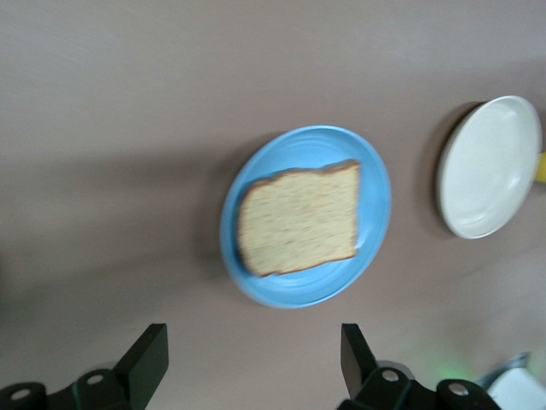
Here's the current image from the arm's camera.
The width of the blue plate at pixel column 316, row 145 is 20.7cm.
Between the blue plate at pixel column 316, row 145 and the slice at pixel column 296, row 222, the distance is 8.3cm.
